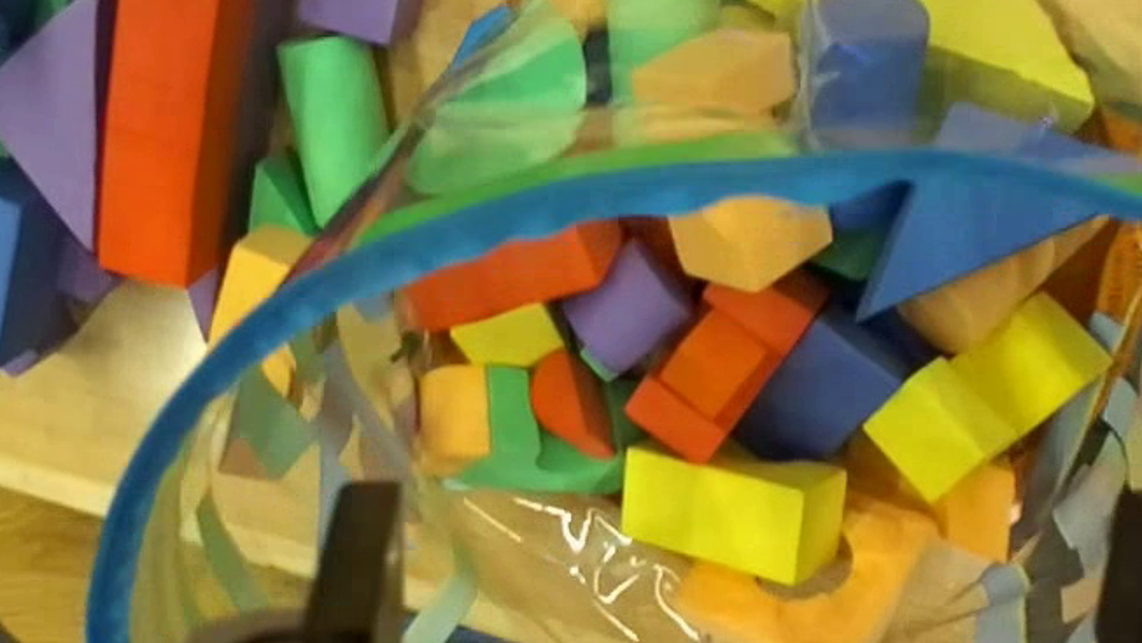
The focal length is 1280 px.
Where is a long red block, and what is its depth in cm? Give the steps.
Position in the image: (184, 81)
Edges: (112, 70), (240, 88)
Span in the image = √((240 - 112)² + (88 - 70)²) = 129 px
Actual span ≈ 4.6 cm
Distance = focal length · actual span / span in the image = 1280 · 4.6 / 129 = 45.6 cm
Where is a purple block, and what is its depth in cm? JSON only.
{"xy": [629, 307], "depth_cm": 46.5}
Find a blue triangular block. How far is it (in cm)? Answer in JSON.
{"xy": [958, 240], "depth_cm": 40.9}
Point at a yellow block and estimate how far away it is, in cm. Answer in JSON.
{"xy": [733, 517], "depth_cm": 47.8}
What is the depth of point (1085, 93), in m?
0.41
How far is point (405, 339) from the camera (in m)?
0.51
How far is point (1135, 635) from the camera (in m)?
0.15
